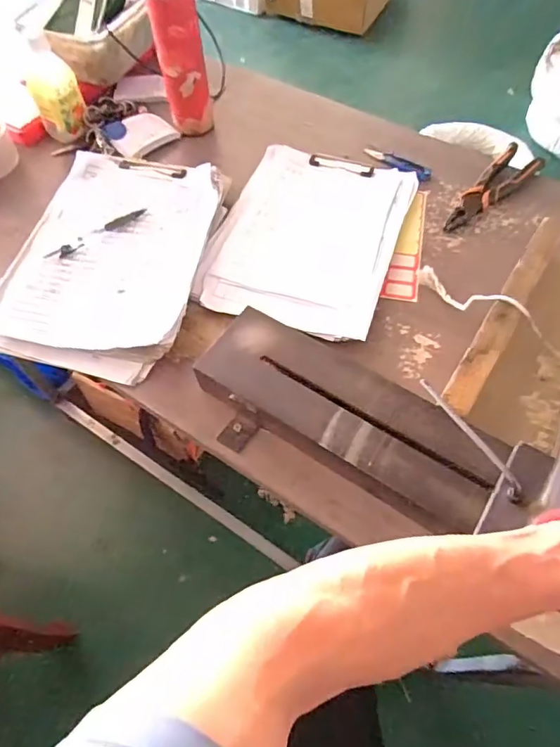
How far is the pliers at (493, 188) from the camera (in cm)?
71.9
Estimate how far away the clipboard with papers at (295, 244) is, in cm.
68.4
